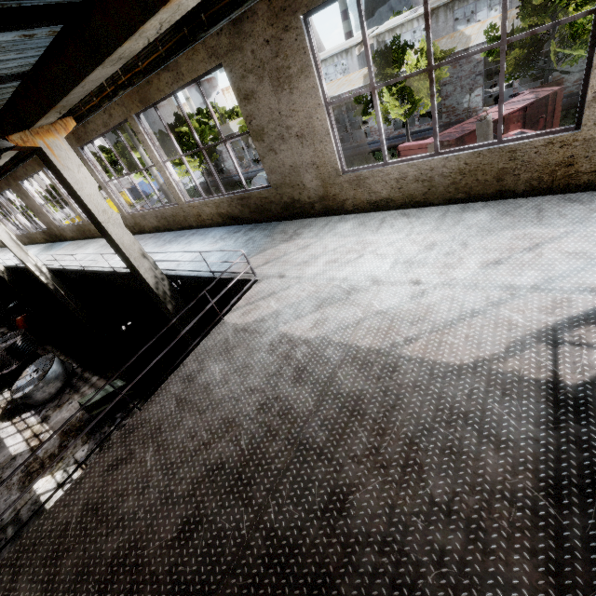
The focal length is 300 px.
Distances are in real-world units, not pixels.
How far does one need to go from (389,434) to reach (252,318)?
2914mm

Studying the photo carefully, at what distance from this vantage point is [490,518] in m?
2.11

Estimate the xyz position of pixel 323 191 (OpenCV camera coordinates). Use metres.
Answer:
(0.59, -2.45, 6.84)

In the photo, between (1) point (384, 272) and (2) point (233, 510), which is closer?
(2) point (233, 510)

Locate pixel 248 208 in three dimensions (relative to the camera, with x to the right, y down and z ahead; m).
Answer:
(-1.40, -2.53, 8.40)

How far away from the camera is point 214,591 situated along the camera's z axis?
2.33m

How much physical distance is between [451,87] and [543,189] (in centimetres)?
2214

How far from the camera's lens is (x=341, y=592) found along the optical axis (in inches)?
81.8

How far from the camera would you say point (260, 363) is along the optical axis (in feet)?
13.5

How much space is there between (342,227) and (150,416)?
4.98 m

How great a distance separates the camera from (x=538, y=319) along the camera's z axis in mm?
3176

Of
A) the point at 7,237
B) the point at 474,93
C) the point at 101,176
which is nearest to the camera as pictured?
the point at 101,176

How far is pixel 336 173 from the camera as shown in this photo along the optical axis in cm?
639

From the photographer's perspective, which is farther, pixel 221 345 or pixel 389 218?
pixel 389 218

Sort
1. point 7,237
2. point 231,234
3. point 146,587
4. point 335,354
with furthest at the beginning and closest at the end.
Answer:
point 7,237 > point 231,234 > point 335,354 > point 146,587

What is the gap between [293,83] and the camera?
5.61 m

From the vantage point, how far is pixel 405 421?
9.30ft

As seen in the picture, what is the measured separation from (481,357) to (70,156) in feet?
26.1

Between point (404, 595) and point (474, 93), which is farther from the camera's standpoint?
point (474, 93)

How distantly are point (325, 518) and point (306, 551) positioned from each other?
0.86 feet

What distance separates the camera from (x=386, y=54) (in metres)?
17.6

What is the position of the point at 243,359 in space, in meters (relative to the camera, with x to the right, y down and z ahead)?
(-0.78, 0.89, 4.29)

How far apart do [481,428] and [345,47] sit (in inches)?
2062
